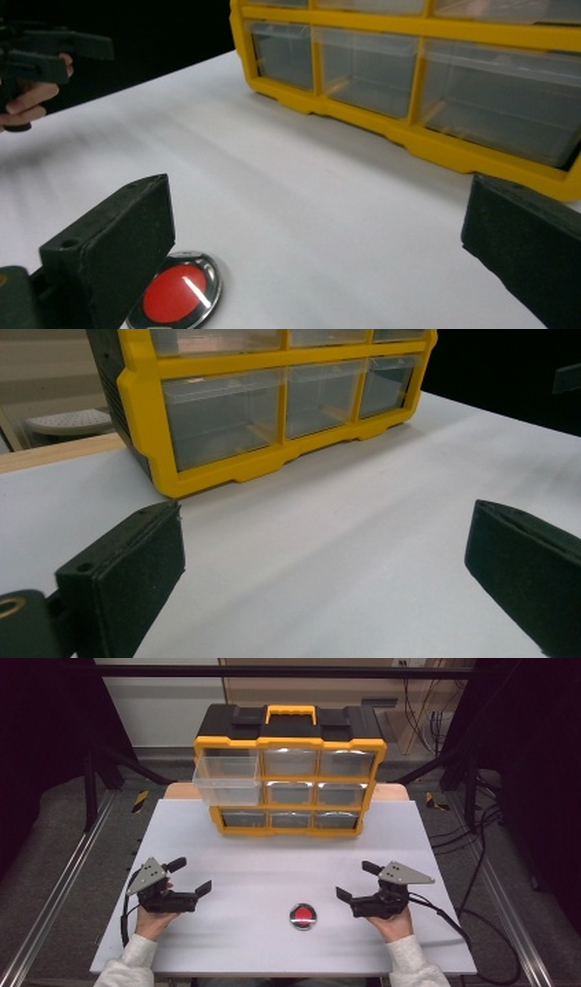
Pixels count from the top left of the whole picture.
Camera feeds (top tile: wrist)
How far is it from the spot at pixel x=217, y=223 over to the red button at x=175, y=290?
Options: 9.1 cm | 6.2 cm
6.2 cm
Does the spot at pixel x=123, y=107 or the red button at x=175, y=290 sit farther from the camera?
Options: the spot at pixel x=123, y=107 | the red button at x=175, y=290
the spot at pixel x=123, y=107
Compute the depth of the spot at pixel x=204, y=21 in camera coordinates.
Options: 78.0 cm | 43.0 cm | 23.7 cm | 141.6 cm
141.6 cm
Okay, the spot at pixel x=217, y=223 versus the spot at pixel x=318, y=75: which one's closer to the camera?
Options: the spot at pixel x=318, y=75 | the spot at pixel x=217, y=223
the spot at pixel x=217, y=223
